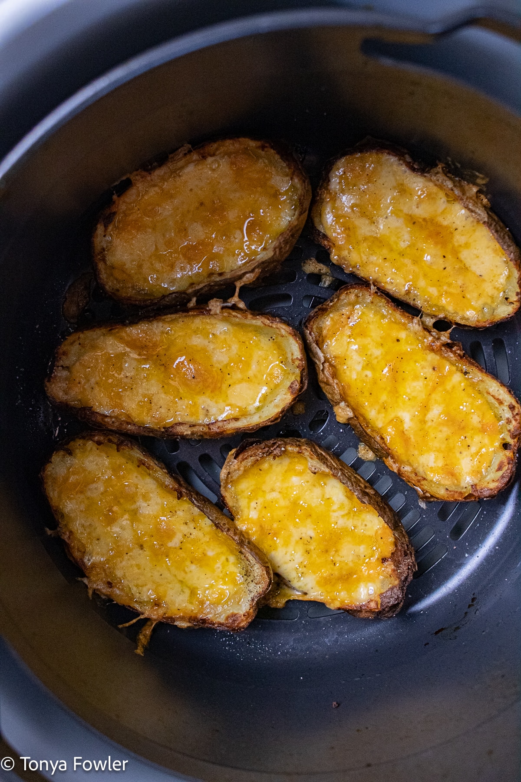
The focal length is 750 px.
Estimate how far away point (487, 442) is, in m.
0.304
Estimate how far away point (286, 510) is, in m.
0.307
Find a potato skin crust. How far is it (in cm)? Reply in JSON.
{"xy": [195, 428], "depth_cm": 30.6}
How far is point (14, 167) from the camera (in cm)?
24.8
